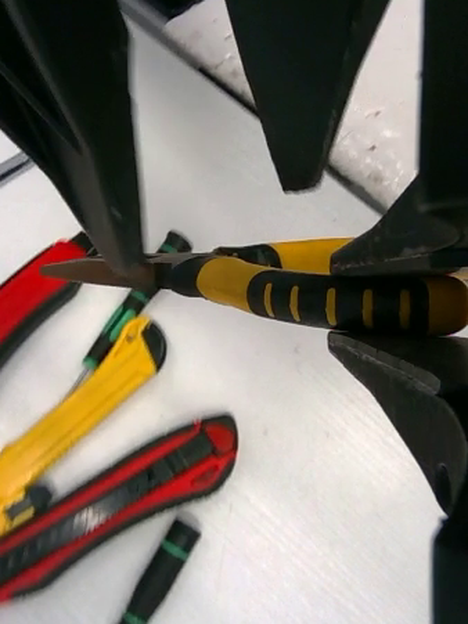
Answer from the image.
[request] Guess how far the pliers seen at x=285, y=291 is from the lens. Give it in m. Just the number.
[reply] 0.136
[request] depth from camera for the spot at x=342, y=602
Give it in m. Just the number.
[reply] 0.282
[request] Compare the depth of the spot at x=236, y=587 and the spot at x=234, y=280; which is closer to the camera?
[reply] spot at x=234, y=280
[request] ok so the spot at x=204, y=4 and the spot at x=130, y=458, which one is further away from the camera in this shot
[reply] spot at x=204, y=4
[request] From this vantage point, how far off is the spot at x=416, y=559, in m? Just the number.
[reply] 0.293
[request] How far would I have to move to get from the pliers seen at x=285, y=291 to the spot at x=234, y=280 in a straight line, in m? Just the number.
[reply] 0.019
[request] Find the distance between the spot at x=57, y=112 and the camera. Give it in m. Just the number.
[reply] 0.111
